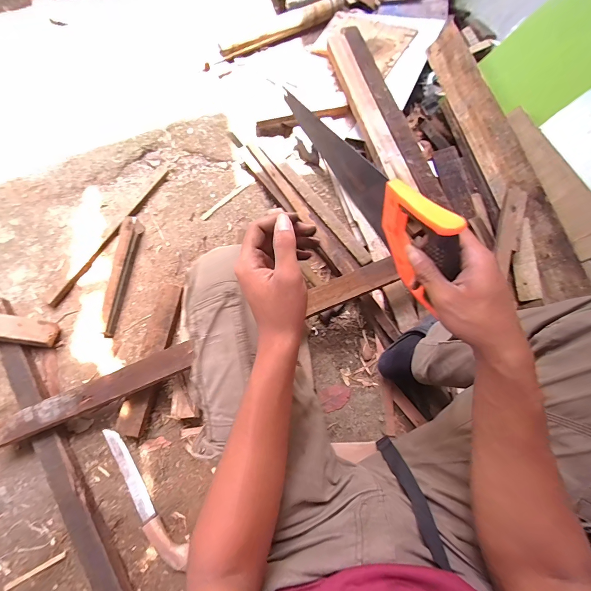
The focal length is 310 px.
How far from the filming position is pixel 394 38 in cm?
111.9

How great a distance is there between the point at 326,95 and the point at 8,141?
109.8cm

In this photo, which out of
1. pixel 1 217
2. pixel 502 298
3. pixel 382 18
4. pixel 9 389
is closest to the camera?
pixel 502 298

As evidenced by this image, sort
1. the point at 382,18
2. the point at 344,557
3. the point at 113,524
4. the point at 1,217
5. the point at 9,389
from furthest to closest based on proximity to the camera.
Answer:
the point at 382,18 → the point at 1,217 → the point at 9,389 → the point at 113,524 → the point at 344,557

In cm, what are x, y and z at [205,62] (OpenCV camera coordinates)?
(-34.6, -89.0, 120.2)

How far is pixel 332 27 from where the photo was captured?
46.13 inches

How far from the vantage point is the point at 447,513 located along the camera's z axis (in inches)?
15.19

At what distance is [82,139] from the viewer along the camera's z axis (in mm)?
1119

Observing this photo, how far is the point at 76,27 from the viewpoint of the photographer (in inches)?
51.20

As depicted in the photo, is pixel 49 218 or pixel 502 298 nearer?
pixel 502 298

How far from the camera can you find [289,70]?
117.5 centimetres

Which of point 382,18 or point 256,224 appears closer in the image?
point 256,224

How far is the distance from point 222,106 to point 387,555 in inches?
50.90

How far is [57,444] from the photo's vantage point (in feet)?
2.413

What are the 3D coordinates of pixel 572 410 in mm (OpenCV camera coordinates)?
(307, 128, 349)

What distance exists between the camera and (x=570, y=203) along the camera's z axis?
0.736 metres

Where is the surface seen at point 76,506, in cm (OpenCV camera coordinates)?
(-48.6, 46.8, 69.7)

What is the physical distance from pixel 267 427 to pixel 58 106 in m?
1.439

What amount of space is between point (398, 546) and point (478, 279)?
0.948 feet

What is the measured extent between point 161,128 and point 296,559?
130.8 centimetres

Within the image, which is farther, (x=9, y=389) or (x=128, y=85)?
(x=128, y=85)

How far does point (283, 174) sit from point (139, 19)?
3.450 feet

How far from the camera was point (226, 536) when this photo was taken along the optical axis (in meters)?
0.274
